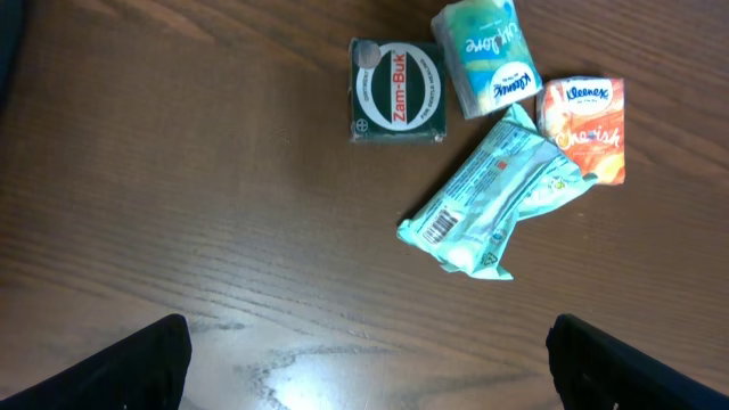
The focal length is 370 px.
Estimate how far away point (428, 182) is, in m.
0.268
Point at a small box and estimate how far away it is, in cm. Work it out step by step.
Pixel: (399, 67)
Opposite edges: (398, 42), (398, 141)
Apparent size = 141 - 42 = 99 px
True size ~ 6.3 cm
Depth = focal length * true size / apparent size = 370 * 6.3 / 99 = 23.5 cm
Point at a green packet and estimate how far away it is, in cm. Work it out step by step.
Pixel: (517, 180)
Opposite edges: (442, 265), (555, 145)
Apparent size = sqrt((555 - 442)**2 + (265 - 145)**2) = 165 px
True size ~ 10.9 cm
Depth = focal length * true size / apparent size = 370 * 10.9 / 165 = 24.4 cm
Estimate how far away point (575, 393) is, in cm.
8.2
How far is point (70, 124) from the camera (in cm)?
23.4
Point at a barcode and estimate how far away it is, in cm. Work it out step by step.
Pixel: (447, 221)
Opposite edges: (430, 241), (450, 214)
Apparent size = sqrt((450 - 430)**2 + (241 - 214)**2) = 34 px
True size ~ 2.3 cm
Depth = focal length * true size / apparent size = 370 * 2.3 / 34 = 25.0 cm
